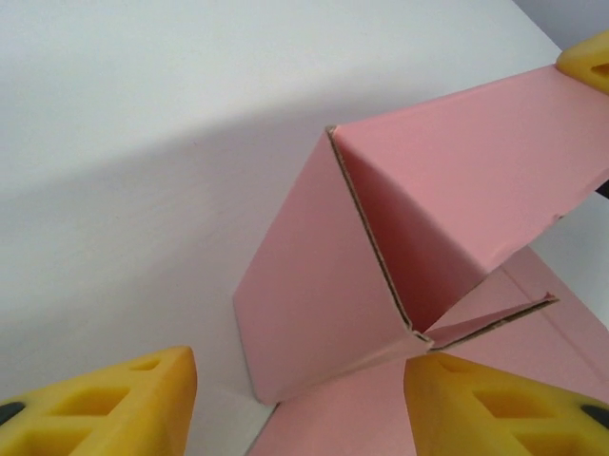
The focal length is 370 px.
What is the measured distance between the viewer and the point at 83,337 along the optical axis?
4.97 inches

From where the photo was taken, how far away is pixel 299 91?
235mm

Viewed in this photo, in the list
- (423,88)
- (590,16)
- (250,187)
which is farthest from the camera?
(590,16)

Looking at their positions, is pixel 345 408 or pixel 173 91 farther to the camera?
pixel 173 91

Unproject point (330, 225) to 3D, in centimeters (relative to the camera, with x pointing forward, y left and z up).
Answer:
(8.1, -0.6, 0.1)

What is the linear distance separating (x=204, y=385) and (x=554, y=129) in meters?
0.138

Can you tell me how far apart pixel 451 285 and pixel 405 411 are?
0.120 meters

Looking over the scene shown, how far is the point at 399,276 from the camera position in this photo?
3.01 inches

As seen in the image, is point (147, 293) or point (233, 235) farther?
point (233, 235)

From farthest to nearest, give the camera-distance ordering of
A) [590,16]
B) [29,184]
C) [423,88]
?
[590,16] > [423,88] > [29,184]

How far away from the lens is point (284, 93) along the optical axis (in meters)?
0.228

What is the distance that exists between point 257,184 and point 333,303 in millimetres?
114

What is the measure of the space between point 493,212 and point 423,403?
41 mm

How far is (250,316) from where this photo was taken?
0.443 feet

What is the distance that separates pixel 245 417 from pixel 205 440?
16 millimetres

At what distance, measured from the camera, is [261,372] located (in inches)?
5.22

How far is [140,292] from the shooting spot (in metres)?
0.141

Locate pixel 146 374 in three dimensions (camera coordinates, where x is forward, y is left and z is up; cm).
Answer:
(7.2, 3.0, -2.8)

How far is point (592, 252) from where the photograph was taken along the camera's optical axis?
29.4 centimetres

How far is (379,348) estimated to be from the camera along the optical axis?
0.072 m

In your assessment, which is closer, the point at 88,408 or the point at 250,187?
the point at 88,408

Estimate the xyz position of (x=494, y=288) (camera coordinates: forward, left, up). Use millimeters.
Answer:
(226, -118, -37)
